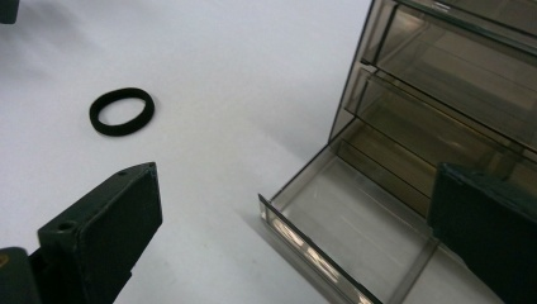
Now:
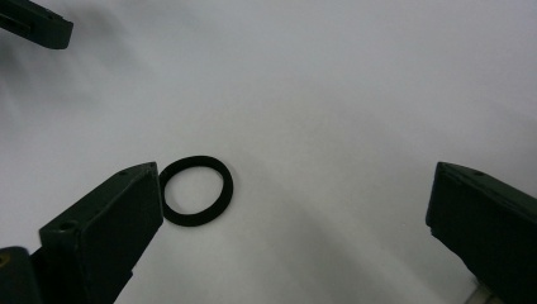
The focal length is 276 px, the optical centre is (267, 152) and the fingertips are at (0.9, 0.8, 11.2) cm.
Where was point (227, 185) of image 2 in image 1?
[148, 106]
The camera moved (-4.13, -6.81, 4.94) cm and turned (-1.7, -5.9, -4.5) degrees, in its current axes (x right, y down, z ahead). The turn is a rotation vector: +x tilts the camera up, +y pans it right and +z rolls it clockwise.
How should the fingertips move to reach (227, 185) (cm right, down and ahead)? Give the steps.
Same point in image 1: (148, 106)
Lens distortion: small
Without the rotation = (148, 106) rotated by (1.7, 5.9, 4.5) degrees = (184, 92)
Disparity in y = 92 - 185 = -93 px
Pixels from centre = 92 - 152 = -60 px
Depth = (focal length * move down - pixels from centre * move ahead) / disparity = (276 * (-6.81) - (-60) * 4.94) / (-93) = (-1879.56 - (-296.4)) / (-93) = -1583.16 / (-93) = 17.0 cm
Right of the camera = (x - centre x) * depth / focal length = (227 - 267) * 17.0 / 276 = -2.5 cm
Down from the camera = (y - centre y) * depth / focal length = (185 - 152) * 17.0 / 276 = 2.0 cm
From the fingertips = (right, down, depth) - fingertips = (-2.5, 2.0, 17.0) - (0.9, 0.8, 11.2) = (-3.4, 1.2, 5.8) cm
Between the fingers? no
